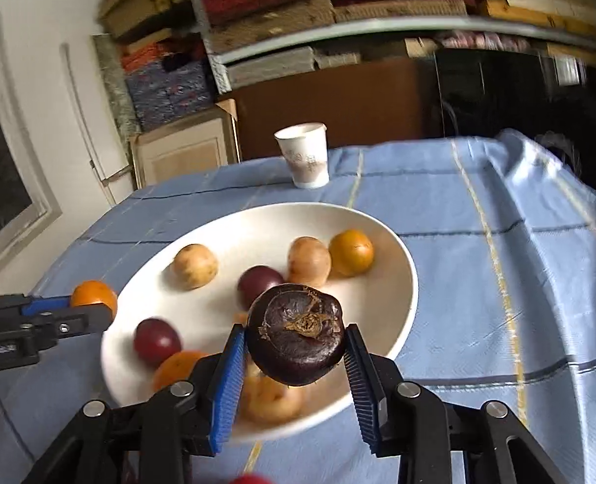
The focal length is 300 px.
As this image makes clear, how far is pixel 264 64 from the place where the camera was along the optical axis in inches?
46.04

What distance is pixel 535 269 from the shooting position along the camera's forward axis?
19.5 centimetres

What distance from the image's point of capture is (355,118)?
3.742 ft

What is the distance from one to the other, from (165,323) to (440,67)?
1145mm

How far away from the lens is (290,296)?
11.9 cm

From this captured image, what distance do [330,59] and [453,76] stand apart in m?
0.512

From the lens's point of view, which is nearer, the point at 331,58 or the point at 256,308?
the point at 256,308

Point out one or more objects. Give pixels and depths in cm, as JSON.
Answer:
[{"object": "blue cloth", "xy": [516, 289], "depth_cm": 19.7}, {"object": "plate", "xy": [403, 265], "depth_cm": 21.4}]

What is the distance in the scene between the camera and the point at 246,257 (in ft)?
1.016

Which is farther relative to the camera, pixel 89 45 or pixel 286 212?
pixel 89 45

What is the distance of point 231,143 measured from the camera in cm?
127.5

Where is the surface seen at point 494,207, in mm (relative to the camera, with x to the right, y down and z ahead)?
(230, -43, 299)

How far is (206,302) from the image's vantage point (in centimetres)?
26.7

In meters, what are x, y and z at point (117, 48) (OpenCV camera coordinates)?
(-1.026, -1.126, 1.243)

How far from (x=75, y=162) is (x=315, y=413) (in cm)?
159.4

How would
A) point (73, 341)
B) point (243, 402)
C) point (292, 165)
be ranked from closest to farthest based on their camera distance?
point (243, 402) → point (73, 341) → point (292, 165)

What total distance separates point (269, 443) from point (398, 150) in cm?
46.4

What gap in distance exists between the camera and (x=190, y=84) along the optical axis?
131.9 centimetres
